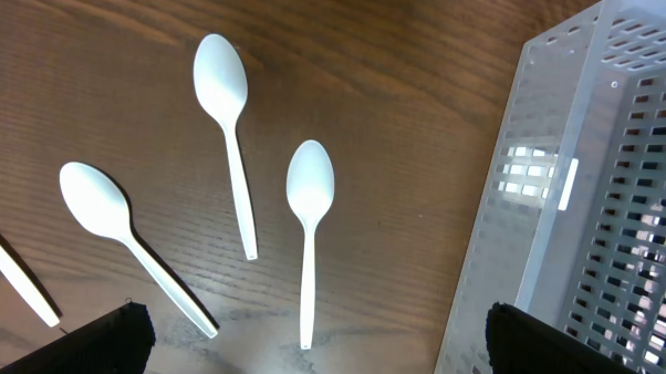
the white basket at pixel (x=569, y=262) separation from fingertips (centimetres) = 31.8
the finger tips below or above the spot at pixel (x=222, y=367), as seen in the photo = above
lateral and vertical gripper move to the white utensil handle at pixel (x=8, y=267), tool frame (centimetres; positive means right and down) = (-22.4, 8.9)
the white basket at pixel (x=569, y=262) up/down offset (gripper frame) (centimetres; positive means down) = 12.0
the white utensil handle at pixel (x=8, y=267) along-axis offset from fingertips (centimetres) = 14.0
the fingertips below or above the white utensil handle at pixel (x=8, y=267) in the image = below
